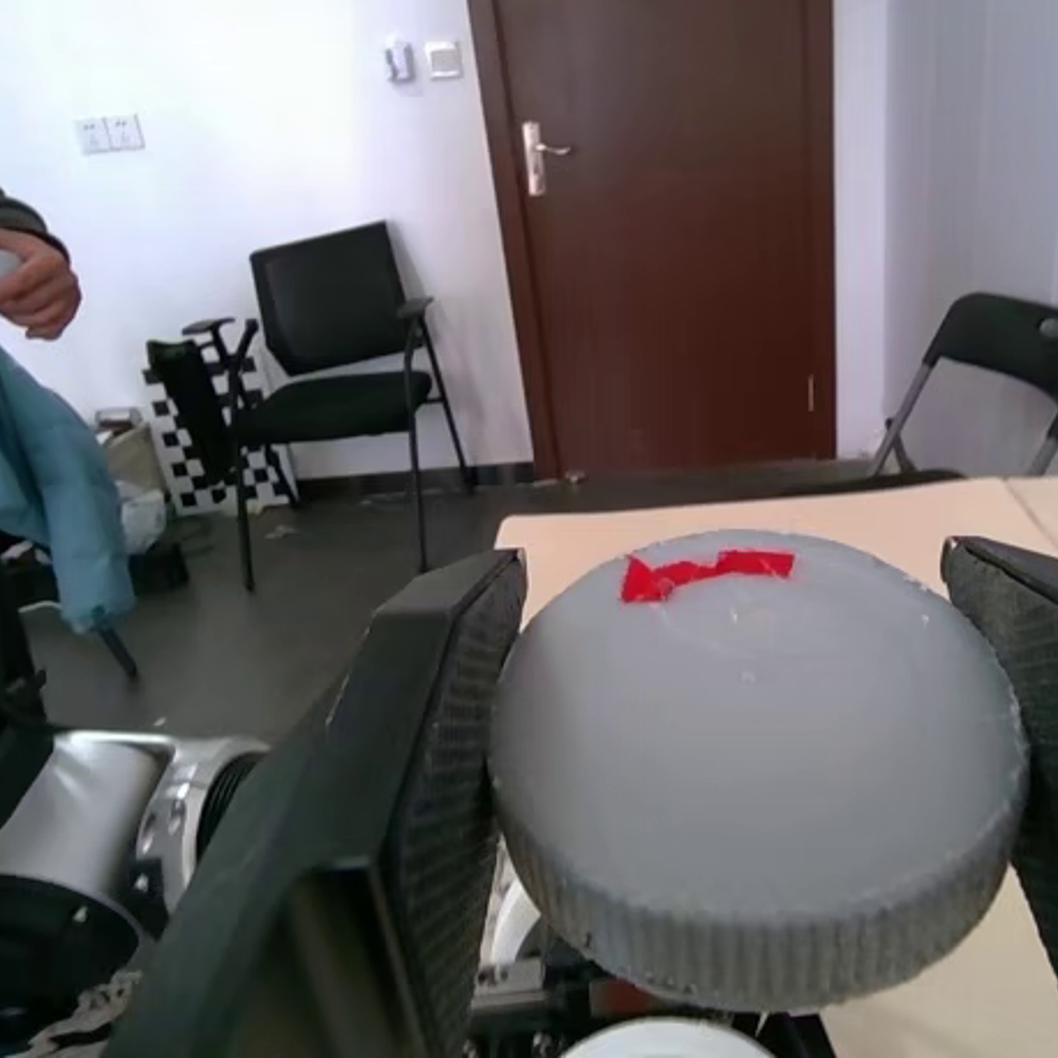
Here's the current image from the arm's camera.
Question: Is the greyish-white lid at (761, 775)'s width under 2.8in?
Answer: Yes

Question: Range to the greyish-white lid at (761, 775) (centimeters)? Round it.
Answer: 8cm

